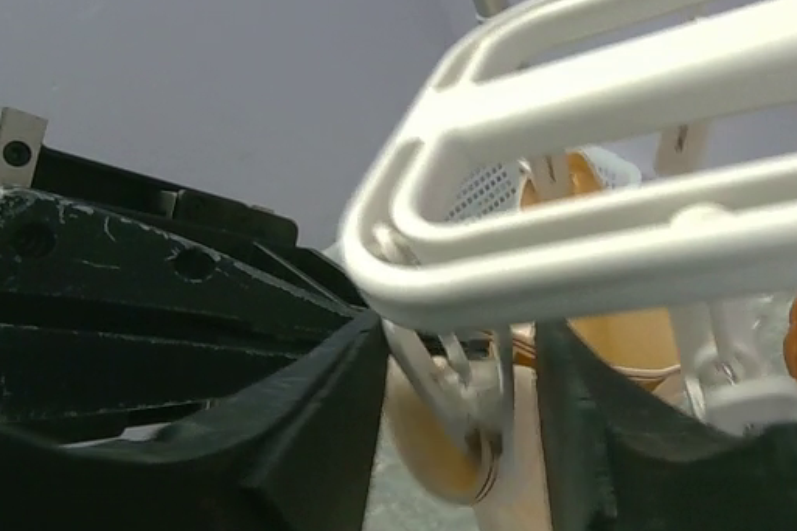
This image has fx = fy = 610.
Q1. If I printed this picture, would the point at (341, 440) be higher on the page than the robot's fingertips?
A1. no

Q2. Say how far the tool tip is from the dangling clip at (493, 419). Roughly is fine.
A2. roughly 1 in

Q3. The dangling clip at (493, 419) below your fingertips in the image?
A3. yes

